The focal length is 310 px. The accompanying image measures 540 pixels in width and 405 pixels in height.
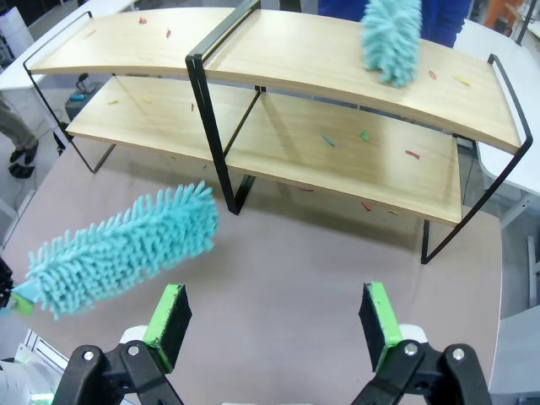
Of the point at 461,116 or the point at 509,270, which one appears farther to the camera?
the point at 509,270

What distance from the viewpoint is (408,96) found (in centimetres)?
29.7

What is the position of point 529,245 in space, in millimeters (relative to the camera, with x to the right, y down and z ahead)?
(1609, 225, 1391)

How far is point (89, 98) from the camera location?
1618 millimetres

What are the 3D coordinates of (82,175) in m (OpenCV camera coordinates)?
(-0.502, -0.090, 0.704)

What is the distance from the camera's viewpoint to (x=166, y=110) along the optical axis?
0.571 metres

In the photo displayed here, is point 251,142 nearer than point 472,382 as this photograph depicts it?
No

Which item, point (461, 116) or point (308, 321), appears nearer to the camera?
point (461, 116)

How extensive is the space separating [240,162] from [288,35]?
0.214 m

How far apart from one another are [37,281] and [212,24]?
440mm

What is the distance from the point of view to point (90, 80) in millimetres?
1640

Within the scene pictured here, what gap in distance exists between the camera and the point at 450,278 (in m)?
0.529

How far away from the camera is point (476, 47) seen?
1018mm

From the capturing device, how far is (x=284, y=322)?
1.680ft

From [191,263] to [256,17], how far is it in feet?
1.484

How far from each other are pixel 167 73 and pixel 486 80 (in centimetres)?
43.7

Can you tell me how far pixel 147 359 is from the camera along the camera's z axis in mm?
82

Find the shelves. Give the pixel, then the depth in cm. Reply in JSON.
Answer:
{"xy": [287, 63], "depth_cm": 32.9}
